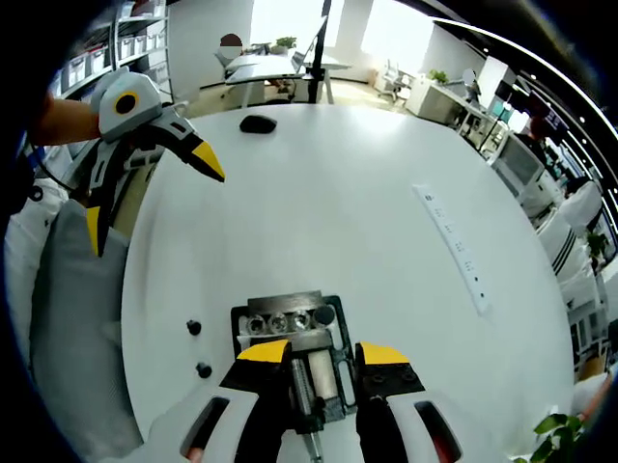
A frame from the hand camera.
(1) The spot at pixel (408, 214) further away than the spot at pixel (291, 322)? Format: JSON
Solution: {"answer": true}
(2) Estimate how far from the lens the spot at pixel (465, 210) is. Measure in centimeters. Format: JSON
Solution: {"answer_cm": 40.3}
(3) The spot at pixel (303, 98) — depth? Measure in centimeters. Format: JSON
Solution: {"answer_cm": 229.0}
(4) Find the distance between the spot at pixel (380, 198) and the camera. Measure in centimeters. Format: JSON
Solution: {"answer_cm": 37.0}
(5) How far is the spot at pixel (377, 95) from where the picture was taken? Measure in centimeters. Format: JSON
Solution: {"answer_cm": 320.3}
